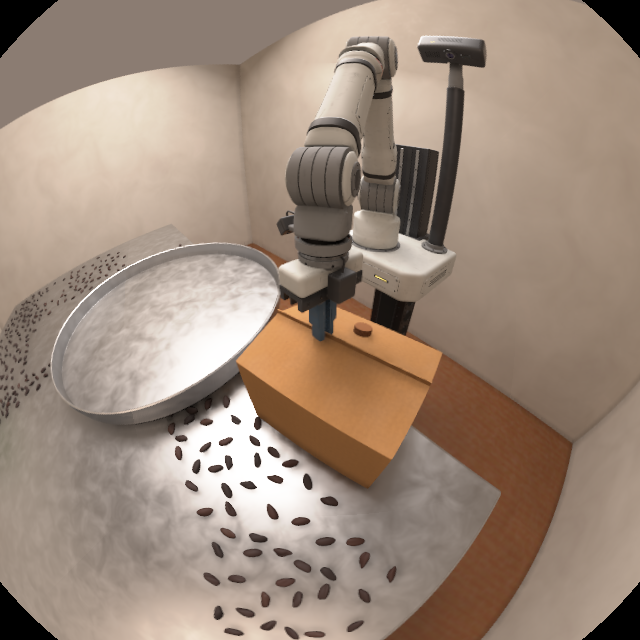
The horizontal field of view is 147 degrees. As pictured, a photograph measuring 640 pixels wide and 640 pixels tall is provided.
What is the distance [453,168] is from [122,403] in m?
1.085

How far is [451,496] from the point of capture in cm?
34.6

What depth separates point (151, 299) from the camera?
812 millimetres

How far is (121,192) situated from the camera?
1.782 metres

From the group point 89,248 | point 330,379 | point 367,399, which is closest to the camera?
point 367,399

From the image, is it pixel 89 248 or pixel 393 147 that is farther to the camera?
pixel 89 248

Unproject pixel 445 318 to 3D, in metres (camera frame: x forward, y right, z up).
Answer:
(1.568, 0.864, 0.010)

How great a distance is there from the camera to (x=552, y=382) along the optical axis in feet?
3.415

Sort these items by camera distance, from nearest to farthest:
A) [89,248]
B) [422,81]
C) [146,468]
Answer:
1. [146,468]
2. [422,81]
3. [89,248]

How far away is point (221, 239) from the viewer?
295.3cm

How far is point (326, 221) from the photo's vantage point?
0.254m

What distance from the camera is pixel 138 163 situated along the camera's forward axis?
174.7 cm

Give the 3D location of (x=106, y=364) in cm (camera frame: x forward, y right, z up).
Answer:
(55.3, -64.9, -13.5)

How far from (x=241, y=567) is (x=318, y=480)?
225 millimetres

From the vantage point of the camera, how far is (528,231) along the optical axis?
90.3 centimetres

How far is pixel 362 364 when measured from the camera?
35.1cm

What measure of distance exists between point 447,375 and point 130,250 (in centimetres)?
236.8

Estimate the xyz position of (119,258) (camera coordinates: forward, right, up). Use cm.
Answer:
(124.3, -132.9, 40.8)

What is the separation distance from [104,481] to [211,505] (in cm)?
28.1

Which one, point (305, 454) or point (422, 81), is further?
point (422, 81)

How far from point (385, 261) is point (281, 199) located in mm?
2131

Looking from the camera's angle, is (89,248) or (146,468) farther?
(89,248)

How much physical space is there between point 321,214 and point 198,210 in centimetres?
295.7
